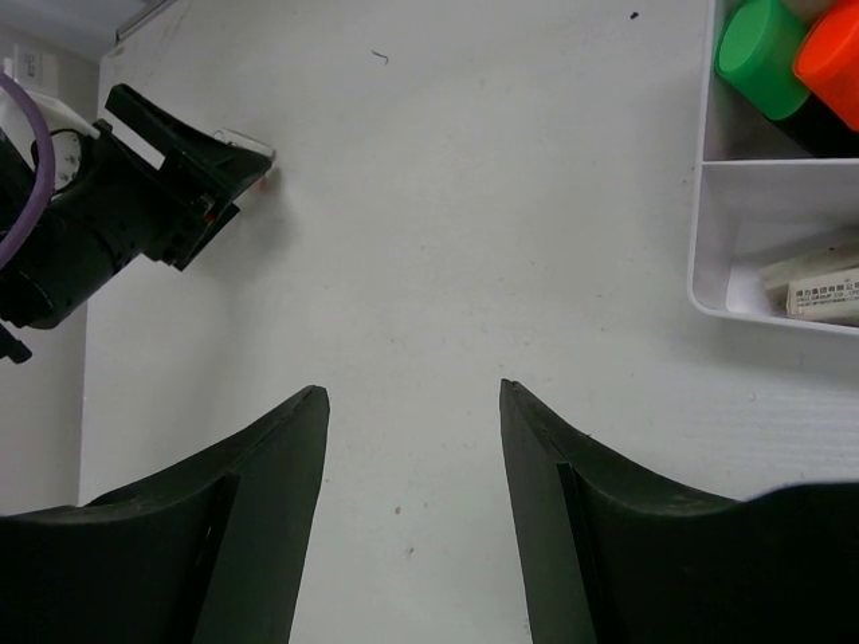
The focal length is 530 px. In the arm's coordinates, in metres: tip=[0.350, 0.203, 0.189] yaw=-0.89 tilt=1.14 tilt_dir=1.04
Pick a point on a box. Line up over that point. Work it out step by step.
Box: at (771, 204)
Where the gripper would land: (610, 395)
Gap right in the image ≈ 0.083 m
Gap up in the image ≈ 0.072 m
Image right, in the arm's axes = (cos(yaw), sin(yaw)) = (cos(-0.89), sin(-0.89)) = (0.629, -0.777)
Image up, in the arm's axes = (-sin(yaw), cos(yaw)) = (0.777, 0.629)
Move = gap right × image right + gap up × image up = 0.083 × (0.629, -0.777) + 0.072 × (0.777, 0.629) = (0.108, -0.019) m
Target = tip + move = (0.350, 0.203) + (0.108, -0.019) = (0.458, 0.184) m
Distance to move = √(0.108² + (-0.019)²) = 0.110 m
Lined up before moving (within 0.02 m)? 0.110 ≥ 0.02, so no
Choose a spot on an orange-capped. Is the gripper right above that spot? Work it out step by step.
Orange-capped: at (827, 59)
Where the gripper would land: (610, 395)
Gap right in the image ≈ 0.103 m
Gap up in the image ≈ 0.094 m
Image right, in the arm's axes = (cos(yaw), sin(yaw)) = (cos(-0.89), sin(-0.89)) = (0.629, -0.777)
Image up, in the arm's axes = (-sin(yaw), cos(yaw)) = (0.777, 0.629)
Move = gap right × image right + gap up × image up = 0.103 × (0.629, -0.777) + 0.094 × (0.777, 0.629) = (0.138, -0.021) m
Target = tip + move = (0.350, 0.203) + (0.138, -0.021) = (0.488, 0.182) m
Distance to move = √(0.138² + (-0.021)²) = 0.140 m
Lined up (within 0.02 m)? 0.140 ≥ 0.02, so no
